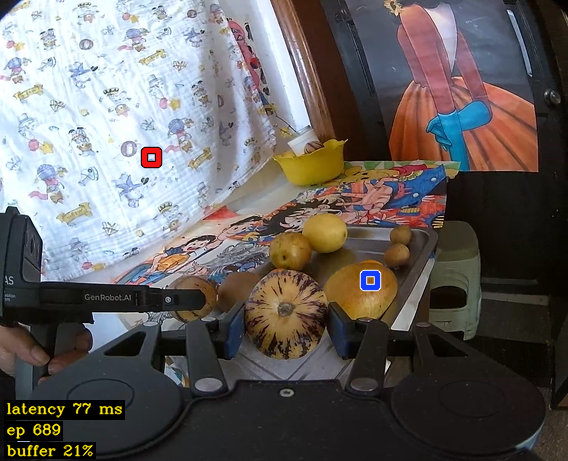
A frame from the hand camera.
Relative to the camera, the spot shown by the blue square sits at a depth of 20 cm.
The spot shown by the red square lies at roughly 48 cm from the camera.
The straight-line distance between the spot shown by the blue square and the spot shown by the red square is 49 cm.
